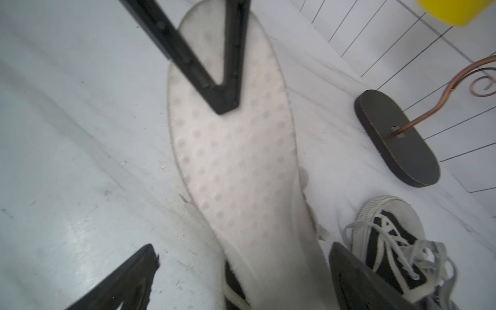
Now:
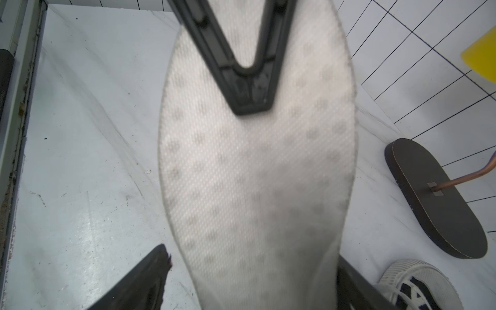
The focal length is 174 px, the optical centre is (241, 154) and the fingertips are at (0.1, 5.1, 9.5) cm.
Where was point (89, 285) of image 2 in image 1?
[85, 284]
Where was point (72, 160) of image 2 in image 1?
[33, 165]
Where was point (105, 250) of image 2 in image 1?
[94, 248]
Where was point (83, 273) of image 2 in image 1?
[75, 274]
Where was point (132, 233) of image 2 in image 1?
[119, 227]
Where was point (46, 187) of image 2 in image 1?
[9, 200]
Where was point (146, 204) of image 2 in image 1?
[128, 196]
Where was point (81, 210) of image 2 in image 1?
[57, 215]
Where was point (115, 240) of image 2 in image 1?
[102, 236]
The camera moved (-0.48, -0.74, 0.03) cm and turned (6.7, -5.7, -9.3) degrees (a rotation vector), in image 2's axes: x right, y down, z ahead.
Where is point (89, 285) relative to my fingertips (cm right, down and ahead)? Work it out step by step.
In image 1: (85, 284)
Lens distortion: small
Without the rotation = (85, 284) rotated by (-6.7, 5.7, 9.3) degrees = (82, 278)
Shift in x = 82 − 89 = -7 px, too small to triangulate
Estimated depth ≈ 17.6 cm
Right of the camera ≈ -15.4 cm
Down from the camera ≈ 12.4 cm
From the fingertips = (right, down, depth) − fingertips = (-15.4, 12.4, 17.6) − (0.1, 5.1, 9.5) = (-15.5, 7.3, 8.1) cm
Is that point where the fingertips would close? no
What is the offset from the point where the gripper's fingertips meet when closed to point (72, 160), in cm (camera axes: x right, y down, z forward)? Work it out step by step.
In image 1: (33, 165)
Lens distortion: small
Without the rotation = (33, 165) rotated by (-6.7, 5.7, 9.3) degrees = (69, 154)
Shift in y = 154 − 160 = -6 px, too small to triangulate
Estimated depth ≈ 22.8 cm
Right of the camera = (x − centre x) × depth / focal length = (72 − 241) × 22.8 / 174 = -22.1 cm
Down from the camera = (y − centre y) × depth / focal length = (160 − 154) × 22.8 / 174 = 0.8 cm
From the fingertips = (right, down, depth) − fingertips = (-22.1, 0.8, 22.8) − (0.1, 5.1, 9.5) = (-22.2, -4.3, 13.3) cm
Is that point where the fingertips would close? no
